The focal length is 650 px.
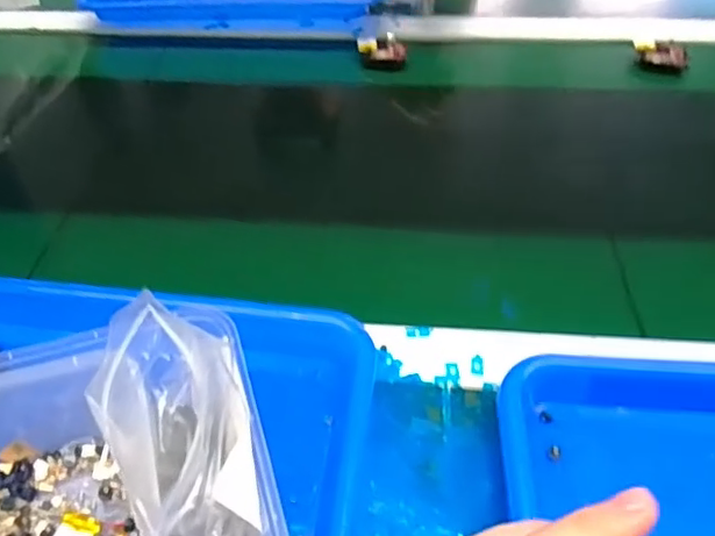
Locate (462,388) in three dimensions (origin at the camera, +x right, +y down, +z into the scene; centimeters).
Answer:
(6.1, 7.0, 38.7)

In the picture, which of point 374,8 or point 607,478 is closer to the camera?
point 607,478

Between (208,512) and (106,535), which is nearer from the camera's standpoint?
(208,512)

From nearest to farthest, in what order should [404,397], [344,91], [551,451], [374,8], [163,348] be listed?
[163,348]
[551,451]
[404,397]
[374,8]
[344,91]

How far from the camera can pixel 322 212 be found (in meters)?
1.261

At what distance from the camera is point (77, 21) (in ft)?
2.305

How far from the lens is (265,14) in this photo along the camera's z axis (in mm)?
691

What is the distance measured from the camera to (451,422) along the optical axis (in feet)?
1.225

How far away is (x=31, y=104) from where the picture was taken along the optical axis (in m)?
0.925

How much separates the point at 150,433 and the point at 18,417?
0.118m

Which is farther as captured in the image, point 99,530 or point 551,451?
point 551,451

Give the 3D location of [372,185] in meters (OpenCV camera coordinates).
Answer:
(0.029, -0.160, 1.258)

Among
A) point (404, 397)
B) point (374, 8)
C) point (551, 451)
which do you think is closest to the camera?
point (551, 451)

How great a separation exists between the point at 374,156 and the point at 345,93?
0.431 feet

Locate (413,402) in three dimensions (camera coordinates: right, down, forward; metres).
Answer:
(0.032, 0.077, 0.380)

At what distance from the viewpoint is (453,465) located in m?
0.353

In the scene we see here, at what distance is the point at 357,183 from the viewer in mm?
1253

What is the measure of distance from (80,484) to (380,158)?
3.215ft

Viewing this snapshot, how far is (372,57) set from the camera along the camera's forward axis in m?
0.650

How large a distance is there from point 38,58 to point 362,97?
1.771 ft

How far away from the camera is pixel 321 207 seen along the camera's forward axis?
1259mm

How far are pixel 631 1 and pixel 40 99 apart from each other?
7.357 ft
